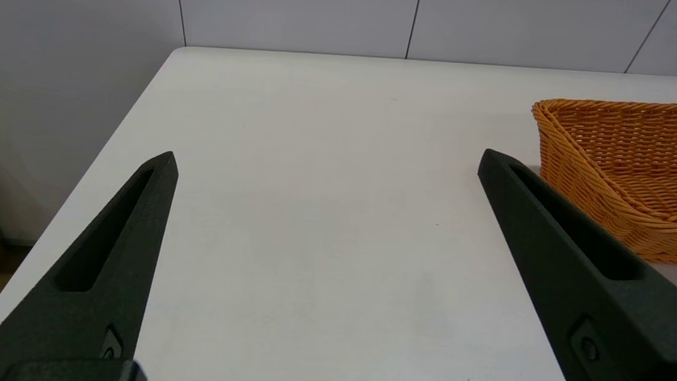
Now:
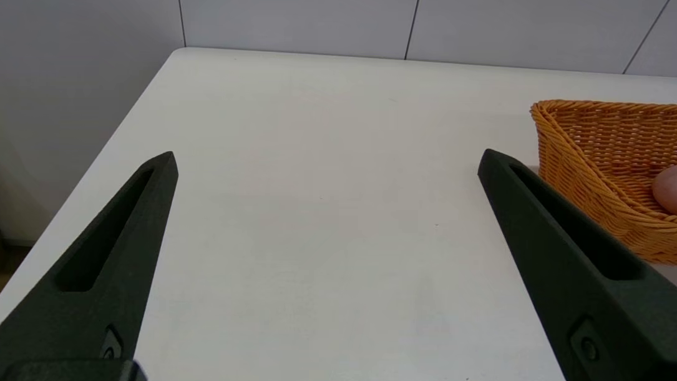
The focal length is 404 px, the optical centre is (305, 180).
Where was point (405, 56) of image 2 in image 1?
[406, 55]
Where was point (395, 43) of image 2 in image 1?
[396, 42]
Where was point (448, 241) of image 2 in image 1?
[450, 241]
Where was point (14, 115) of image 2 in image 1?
[14, 115]
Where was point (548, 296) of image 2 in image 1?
on the gripper
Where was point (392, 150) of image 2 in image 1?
[393, 150]
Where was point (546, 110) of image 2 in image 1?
[548, 109]
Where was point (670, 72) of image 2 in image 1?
[672, 71]
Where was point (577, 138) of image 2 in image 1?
[579, 138]
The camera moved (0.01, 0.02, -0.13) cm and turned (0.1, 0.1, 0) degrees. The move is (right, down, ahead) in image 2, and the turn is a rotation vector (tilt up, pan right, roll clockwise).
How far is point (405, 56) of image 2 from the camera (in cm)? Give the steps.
Match in image 1: (406, 55)
Lens distortion: small
Corrected for the turn = (406, 55) rotated by (-0.1, -0.1, 0) degrees = (405, 56)
Shift in x = 405 - 405 = 0 px, too small to triangulate
Estimated depth ≈ 70.6 cm
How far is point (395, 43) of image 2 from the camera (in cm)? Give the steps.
Match in image 1: (396, 42)
Lens distortion: small
Corrected for the turn = (396, 42) rotated by (-0.1, -0.1, 0) degrees = (395, 43)
Shift in x = 395 - 395 = 0 px, too small to triangulate
Estimated depth ≈ 68.9 cm
